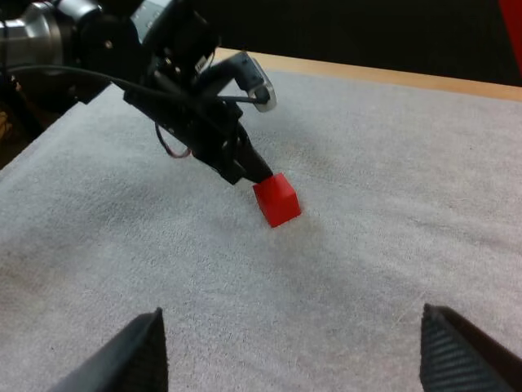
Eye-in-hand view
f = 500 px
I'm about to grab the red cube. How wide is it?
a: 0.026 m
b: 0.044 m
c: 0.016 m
b
